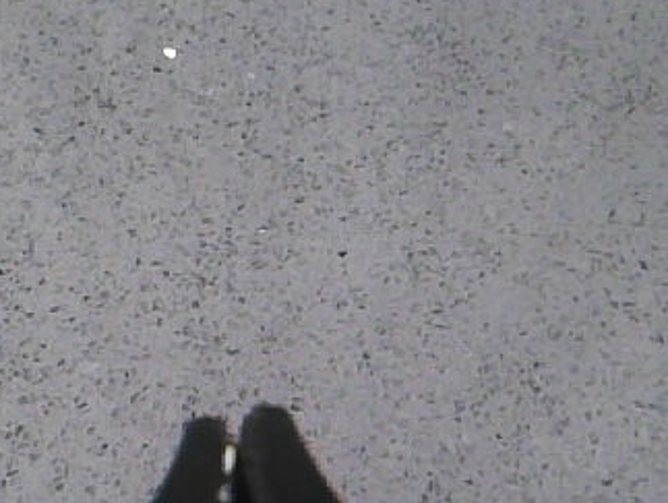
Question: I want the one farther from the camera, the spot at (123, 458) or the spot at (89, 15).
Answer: the spot at (89, 15)

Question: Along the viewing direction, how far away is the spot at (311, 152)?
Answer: about 34.8 centimeters

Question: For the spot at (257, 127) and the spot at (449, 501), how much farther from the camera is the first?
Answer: about 6.5 centimeters

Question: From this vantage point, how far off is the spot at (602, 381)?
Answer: about 31.2 centimeters

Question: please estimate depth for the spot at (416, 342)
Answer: about 31.2 centimeters

